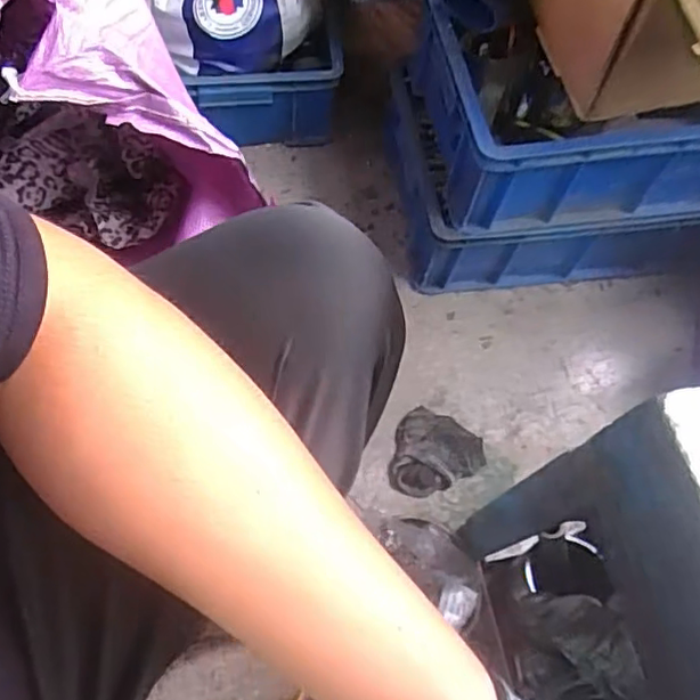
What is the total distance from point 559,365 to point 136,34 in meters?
0.630

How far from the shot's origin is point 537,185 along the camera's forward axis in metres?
0.705

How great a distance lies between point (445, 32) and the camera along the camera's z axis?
733 millimetres

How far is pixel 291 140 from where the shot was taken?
38.30 inches

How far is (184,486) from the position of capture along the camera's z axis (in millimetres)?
258

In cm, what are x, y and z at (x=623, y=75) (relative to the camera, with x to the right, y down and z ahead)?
(24.0, -24.8, 60.6)

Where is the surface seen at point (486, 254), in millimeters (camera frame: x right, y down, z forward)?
(159, -120, 823)

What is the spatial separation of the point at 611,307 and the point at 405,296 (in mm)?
264

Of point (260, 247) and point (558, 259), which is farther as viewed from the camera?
point (558, 259)

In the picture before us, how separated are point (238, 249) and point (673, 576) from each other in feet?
0.937

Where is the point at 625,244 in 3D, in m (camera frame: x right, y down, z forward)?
(0.328, -0.135, 0.856)

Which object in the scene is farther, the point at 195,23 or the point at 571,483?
the point at 195,23

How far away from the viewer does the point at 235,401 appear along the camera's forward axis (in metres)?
0.287

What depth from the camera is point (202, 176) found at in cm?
74.1

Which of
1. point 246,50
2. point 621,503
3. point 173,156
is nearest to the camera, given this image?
point 621,503

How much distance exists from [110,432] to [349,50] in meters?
0.872

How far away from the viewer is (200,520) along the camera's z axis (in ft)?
0.851

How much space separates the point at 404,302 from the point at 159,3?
19.70 inches

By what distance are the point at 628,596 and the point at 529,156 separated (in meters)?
0.392

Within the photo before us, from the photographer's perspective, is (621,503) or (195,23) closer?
(621,503)

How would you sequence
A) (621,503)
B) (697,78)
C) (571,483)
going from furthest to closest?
(697,78)
(571,483)
(621,503)

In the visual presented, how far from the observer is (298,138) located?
38.15 inches

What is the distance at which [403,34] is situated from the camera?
0.879m
